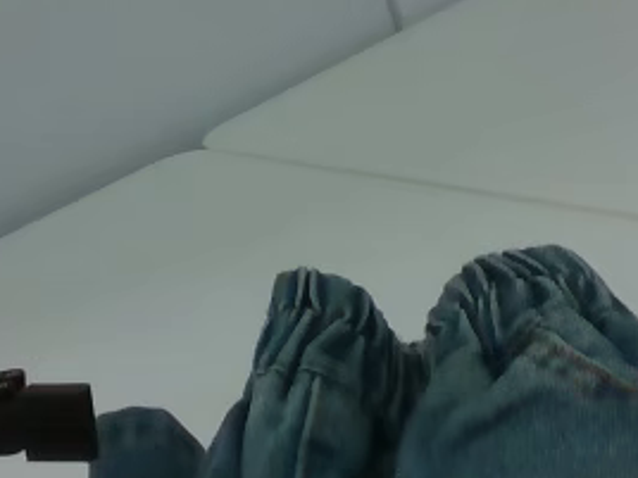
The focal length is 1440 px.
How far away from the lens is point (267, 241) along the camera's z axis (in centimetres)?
74.3

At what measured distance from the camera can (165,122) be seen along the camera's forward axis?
934mm

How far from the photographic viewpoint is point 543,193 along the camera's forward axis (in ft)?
2.270

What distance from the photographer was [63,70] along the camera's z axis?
882 mm

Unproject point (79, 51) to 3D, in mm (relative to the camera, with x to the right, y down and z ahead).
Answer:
(-149, -117, 885)

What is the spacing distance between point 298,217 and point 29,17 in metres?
0.230

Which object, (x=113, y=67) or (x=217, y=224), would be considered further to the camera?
(x=113, y=67)

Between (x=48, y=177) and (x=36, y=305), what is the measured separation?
16.1 centimetres

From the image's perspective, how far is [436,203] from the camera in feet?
2.367

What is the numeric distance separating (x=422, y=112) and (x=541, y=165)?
0.142 metres

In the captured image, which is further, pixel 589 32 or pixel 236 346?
pixel 589 32

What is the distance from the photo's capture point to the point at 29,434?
0.403 m

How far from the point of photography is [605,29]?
891mm

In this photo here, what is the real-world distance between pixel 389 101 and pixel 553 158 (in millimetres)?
186

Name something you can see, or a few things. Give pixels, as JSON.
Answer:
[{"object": "waist", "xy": [479, 317]}]

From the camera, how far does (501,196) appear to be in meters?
0.704

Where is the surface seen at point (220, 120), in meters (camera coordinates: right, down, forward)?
(-0.066, -0.079, 0.956)

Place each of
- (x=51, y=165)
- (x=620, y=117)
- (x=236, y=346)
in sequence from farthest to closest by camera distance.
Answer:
(x=51, y=165)
(x=620, y=117)
(x=236, y=346)
